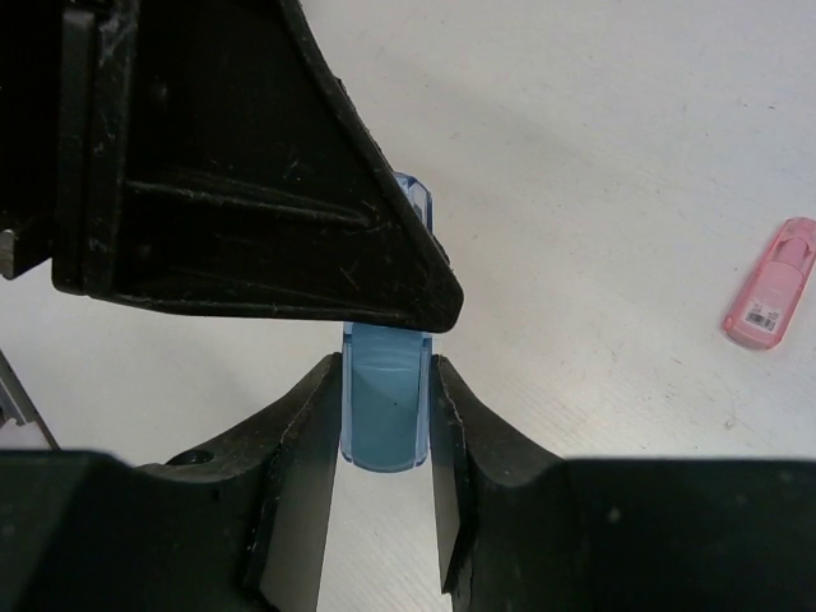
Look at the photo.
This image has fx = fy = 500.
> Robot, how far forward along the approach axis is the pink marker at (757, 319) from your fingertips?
83 millimetres
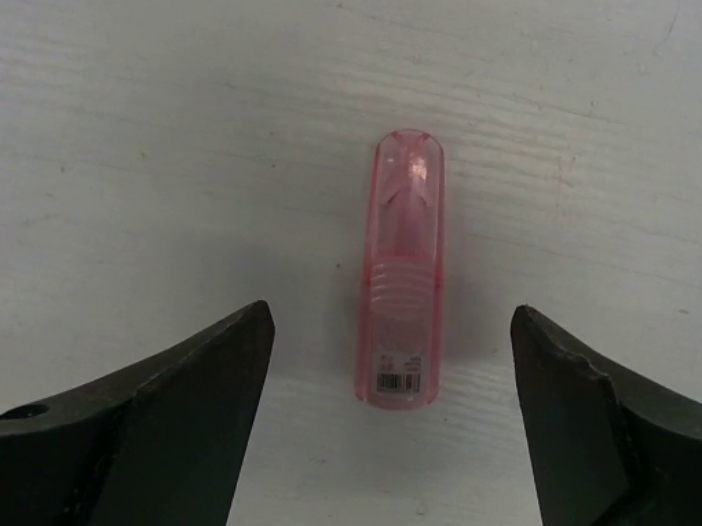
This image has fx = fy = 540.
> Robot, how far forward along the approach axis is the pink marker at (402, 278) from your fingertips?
15 millimetres
